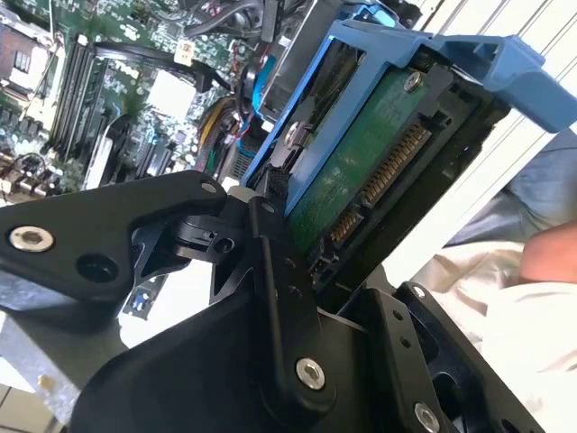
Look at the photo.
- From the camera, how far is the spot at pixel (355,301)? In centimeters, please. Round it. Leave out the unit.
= 11
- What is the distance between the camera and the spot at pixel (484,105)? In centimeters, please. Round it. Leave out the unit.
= 8
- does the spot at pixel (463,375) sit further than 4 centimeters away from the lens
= yes
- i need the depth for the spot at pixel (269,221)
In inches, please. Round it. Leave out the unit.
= 4
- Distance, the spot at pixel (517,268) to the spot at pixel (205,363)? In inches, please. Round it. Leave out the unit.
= 31
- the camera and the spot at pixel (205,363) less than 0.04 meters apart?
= no
